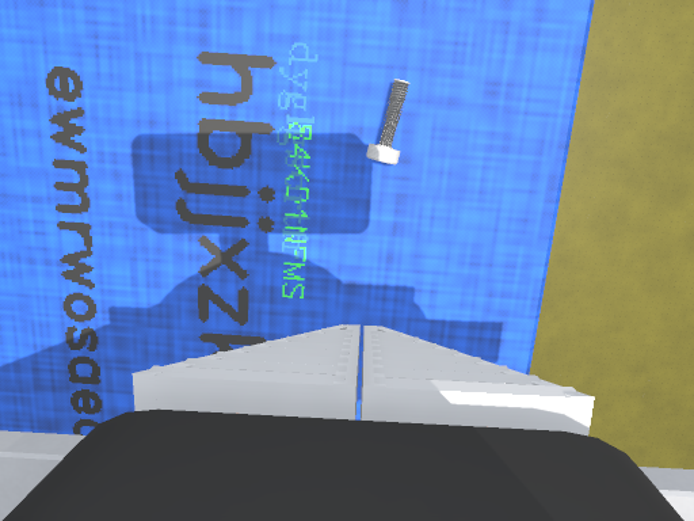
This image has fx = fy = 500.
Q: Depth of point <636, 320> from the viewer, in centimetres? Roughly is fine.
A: The camera is 87 centimetres from point <636, 320>.
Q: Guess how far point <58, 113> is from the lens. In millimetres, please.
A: 151 millimetres.
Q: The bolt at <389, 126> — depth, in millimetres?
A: The bolt at <389, 126> sits about 144 millimetres away.
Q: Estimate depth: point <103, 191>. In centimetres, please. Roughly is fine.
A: Depth: 16 centimetres.
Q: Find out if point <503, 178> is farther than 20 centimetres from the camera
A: no
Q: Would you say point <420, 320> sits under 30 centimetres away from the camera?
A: yes
